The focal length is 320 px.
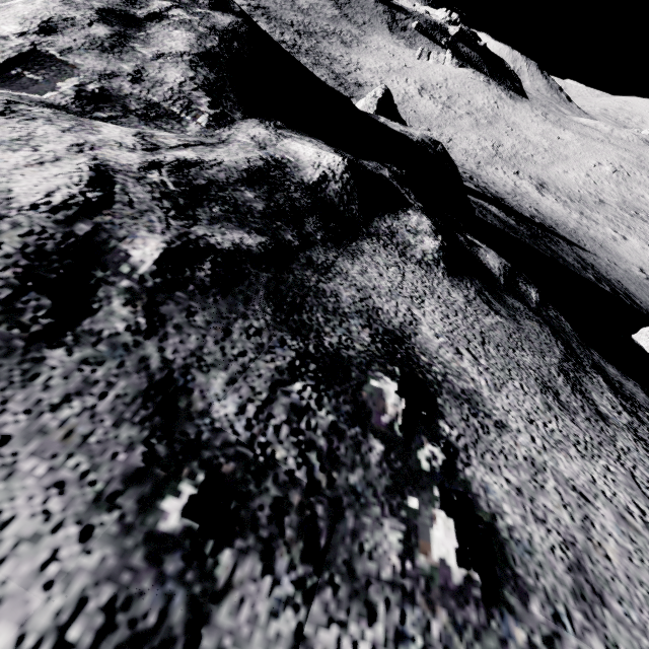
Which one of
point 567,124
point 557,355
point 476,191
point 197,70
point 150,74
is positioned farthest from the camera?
point 567,124

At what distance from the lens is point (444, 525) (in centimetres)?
115

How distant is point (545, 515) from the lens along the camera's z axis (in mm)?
1336

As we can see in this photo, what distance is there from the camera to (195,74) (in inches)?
131

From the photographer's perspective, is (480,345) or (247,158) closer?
(480,345)

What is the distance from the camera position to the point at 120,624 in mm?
707

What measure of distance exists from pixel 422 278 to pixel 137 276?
2.04m

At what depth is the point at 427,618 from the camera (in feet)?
3.02

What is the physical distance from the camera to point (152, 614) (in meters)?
0.74

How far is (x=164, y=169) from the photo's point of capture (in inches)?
80.6

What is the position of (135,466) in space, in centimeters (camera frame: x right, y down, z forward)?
(-55, 41, 94)

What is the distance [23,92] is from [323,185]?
2.44m

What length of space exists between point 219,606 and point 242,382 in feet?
2.23

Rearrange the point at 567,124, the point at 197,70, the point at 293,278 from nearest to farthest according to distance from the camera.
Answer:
the point at 293,278 < the point at 197,70 < the point at 567,124

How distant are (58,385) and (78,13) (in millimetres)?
4308

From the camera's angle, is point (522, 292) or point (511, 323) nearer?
point (511, 323)

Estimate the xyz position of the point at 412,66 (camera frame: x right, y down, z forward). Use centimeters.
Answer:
(1711, -5033, 6328)

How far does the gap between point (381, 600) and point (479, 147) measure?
51.3 metres

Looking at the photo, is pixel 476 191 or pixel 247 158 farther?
pixel 476 191

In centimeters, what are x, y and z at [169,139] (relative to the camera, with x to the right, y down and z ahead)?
(-117, -140, 246)

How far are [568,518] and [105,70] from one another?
4.66 metres

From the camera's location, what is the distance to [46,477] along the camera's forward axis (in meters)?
0.84

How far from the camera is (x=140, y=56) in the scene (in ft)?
10.6
